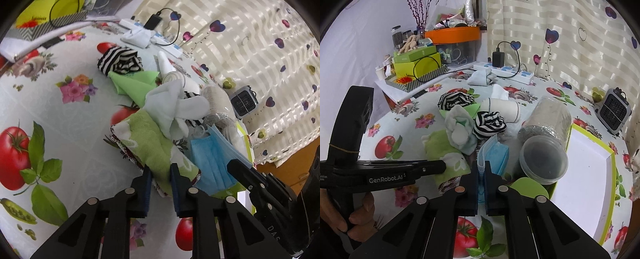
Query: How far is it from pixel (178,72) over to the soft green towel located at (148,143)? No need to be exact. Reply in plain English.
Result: The Euclidean distance from pixel (178,72) to the soft green towel located at (148,143) measures 6 inches.
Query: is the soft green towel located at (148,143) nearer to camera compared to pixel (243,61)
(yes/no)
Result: yes
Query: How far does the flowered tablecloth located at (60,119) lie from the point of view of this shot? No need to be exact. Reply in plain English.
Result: The distance between the lens and the flowered tablecloth located at (60,119) is 4 inches.
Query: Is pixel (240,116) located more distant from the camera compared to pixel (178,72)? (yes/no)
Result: yes
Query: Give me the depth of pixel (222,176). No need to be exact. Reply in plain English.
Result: From the lens, pixel (222,176) is about 5 inches away.
